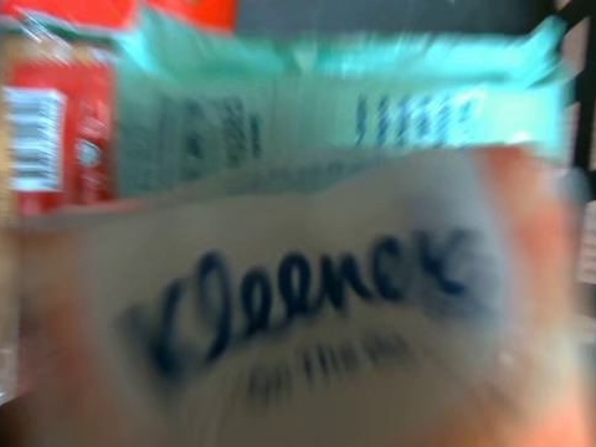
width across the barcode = 0.6 inches.
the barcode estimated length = 1.3 inches.
